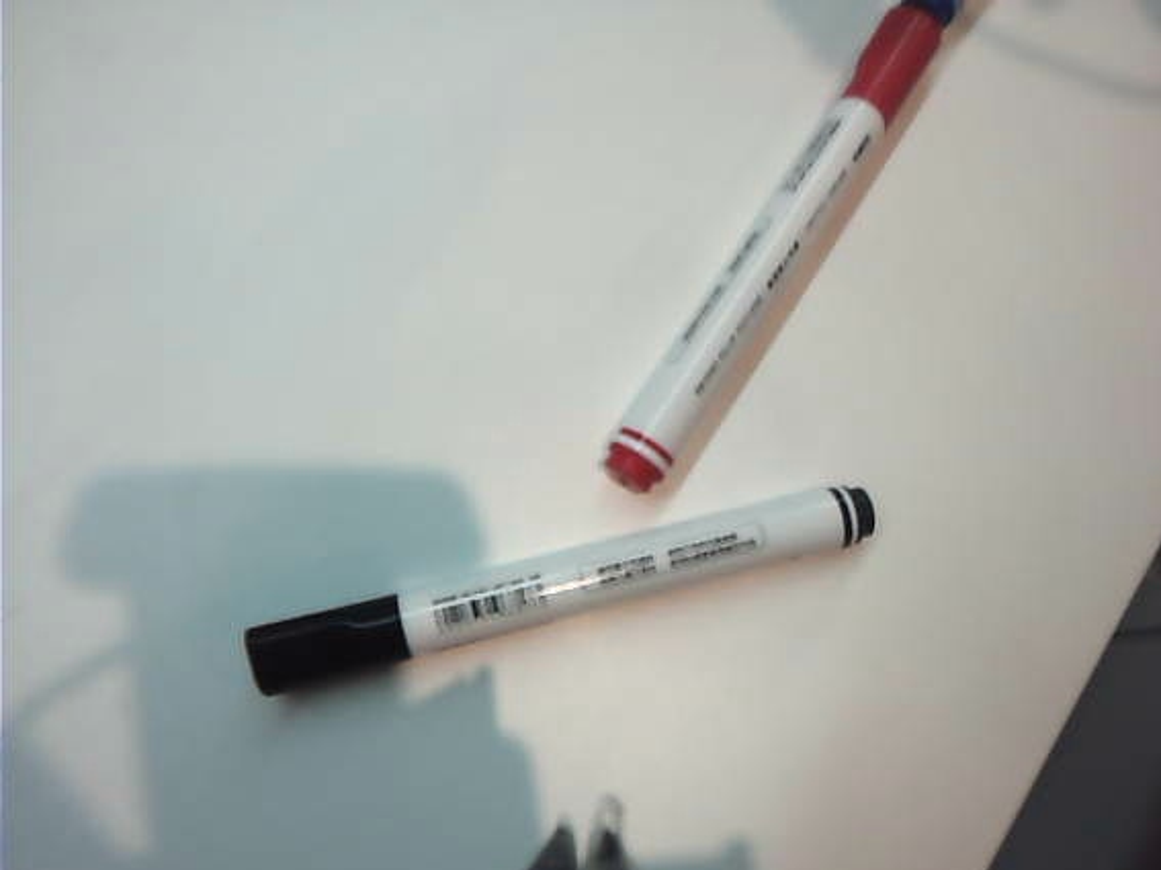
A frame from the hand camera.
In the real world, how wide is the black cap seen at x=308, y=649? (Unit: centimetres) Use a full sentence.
To grasp the black cap seen at x=308, y=649, the gripper must open about 1.3 centimeters.
